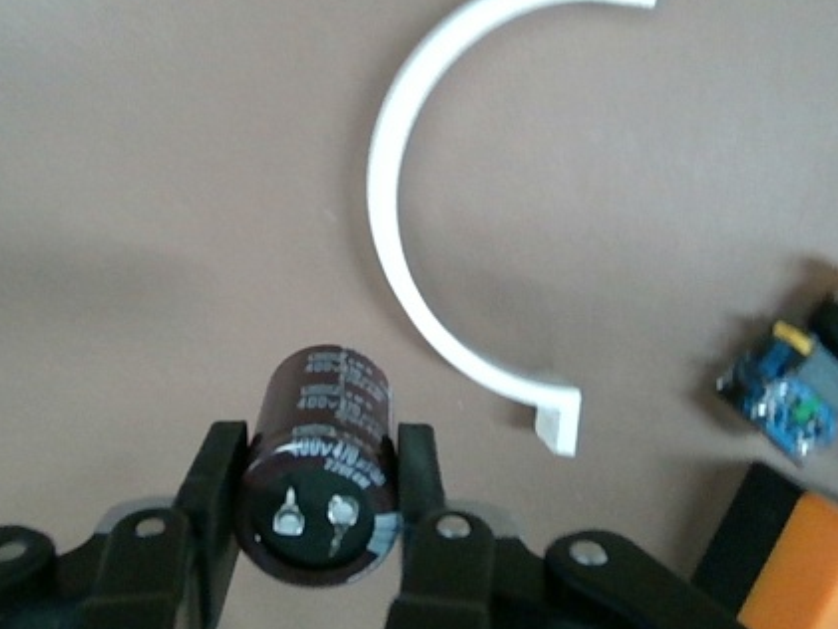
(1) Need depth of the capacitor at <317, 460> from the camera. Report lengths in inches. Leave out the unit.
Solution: 5.3
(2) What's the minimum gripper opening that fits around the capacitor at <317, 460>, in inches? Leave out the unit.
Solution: 1.1
